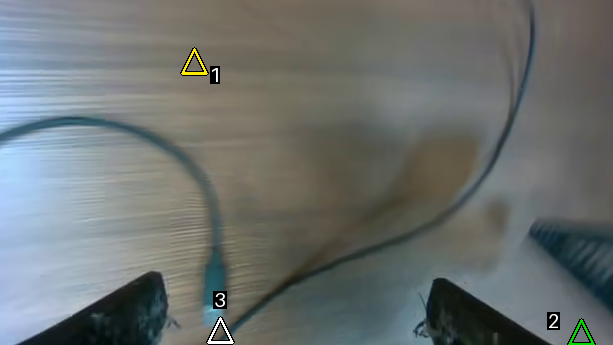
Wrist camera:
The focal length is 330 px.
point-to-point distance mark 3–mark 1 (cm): 17.2
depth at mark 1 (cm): 19.6
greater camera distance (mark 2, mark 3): mark 2
